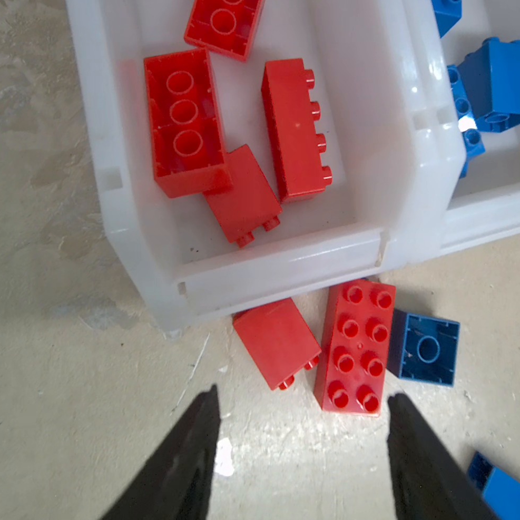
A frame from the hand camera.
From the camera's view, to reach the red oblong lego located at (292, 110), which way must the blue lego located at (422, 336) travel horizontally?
Left
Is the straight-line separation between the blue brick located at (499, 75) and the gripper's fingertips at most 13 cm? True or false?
False
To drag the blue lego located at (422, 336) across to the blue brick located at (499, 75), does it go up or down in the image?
Up
